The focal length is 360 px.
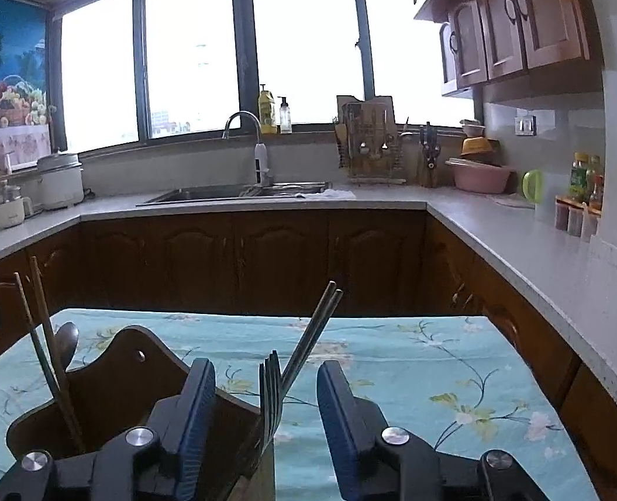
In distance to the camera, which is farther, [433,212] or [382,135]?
[382,135]

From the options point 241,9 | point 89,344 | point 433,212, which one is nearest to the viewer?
point 89,344

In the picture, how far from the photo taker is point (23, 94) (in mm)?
1541

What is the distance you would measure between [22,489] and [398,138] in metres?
1.728

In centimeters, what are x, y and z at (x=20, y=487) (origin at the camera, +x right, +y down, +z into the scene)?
(-5.8, 4.9, 4.4)

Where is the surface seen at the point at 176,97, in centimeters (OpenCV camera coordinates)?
(-75.5, -92.7, 190.3)

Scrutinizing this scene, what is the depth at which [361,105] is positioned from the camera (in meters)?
1.554

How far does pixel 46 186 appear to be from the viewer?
152.7 centimetres

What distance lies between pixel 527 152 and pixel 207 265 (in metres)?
1.515

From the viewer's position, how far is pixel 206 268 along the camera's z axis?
138.6 centimetres

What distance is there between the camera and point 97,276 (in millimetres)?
1419

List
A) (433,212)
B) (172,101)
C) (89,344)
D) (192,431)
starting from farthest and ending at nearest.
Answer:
(172,101)
(433,212)
(89,344)
(192,431)

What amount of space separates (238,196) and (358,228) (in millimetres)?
572

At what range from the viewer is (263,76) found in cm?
185.7

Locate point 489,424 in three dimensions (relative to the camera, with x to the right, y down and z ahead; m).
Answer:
(0.198, 0.176, 0.313)

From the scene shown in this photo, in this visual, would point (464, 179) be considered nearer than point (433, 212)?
No

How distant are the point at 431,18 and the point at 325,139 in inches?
35.74

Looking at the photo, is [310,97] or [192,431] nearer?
[192,431]

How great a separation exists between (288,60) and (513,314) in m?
1.772

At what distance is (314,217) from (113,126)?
1.543 meters

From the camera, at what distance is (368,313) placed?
1.415m

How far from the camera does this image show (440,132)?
1.674m

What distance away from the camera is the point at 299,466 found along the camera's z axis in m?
0.281
